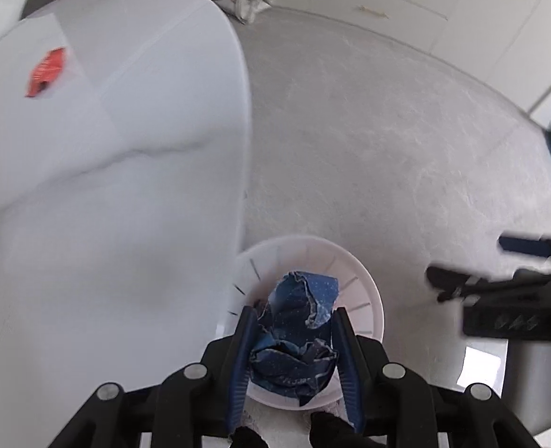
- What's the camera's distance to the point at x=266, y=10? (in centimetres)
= 154.5
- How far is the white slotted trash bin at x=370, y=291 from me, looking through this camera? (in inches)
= 16.1
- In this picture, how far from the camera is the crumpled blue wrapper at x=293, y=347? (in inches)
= 3.7
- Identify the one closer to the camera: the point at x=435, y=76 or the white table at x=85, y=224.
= white table at x=85, y=224
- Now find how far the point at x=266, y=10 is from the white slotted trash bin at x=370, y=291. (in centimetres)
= 190.0
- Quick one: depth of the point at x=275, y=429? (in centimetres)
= 75.1
